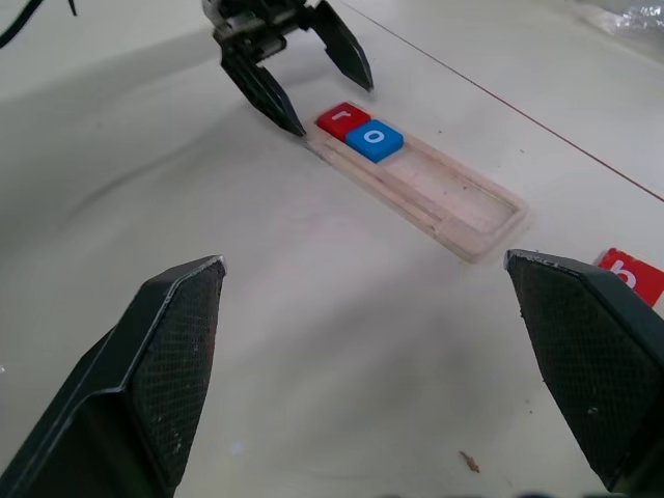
- distance between the point at column 330, row 217 and the point at column 333, row 55 (centimetres): 15.5
- camera-to-point at column 190, row 439 distance (centimetres): 7.5
- the point at column 528, row 261 ↔ the point at column 187, row 338 distance (centimetres): 7.4
- farther target (the point at column 599, row 370, the point at column 333, row 55): point at column 333, row 55
- nearer to lens (the point at column 528, row 261 / the point at column 330, row 217): point at column 528, row 261
